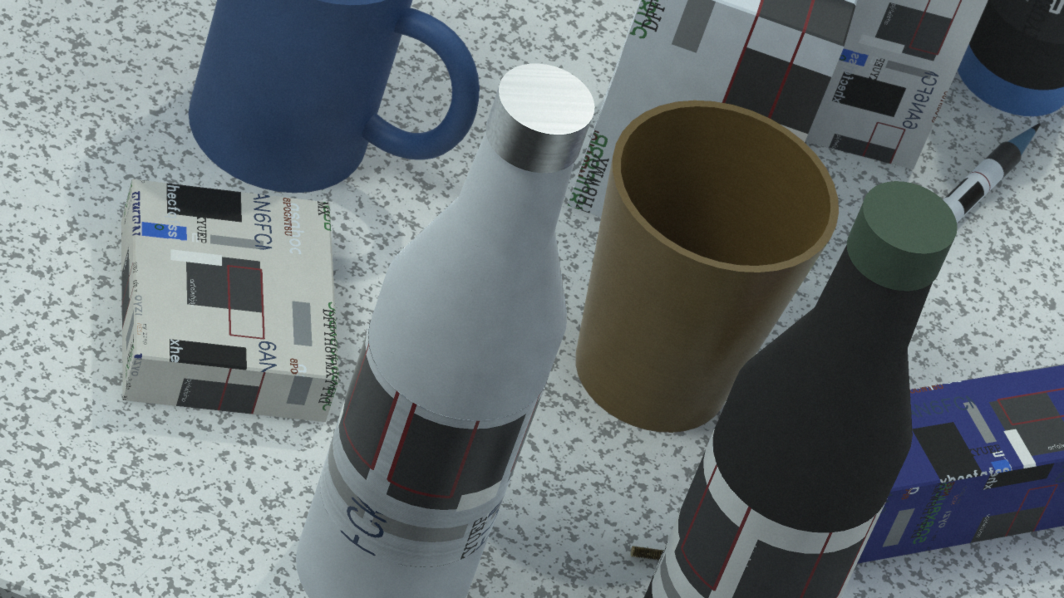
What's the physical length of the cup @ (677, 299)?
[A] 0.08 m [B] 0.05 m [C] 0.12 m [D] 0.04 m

C

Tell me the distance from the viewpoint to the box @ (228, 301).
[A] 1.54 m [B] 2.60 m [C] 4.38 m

A

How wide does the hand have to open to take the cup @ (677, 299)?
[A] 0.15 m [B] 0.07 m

B

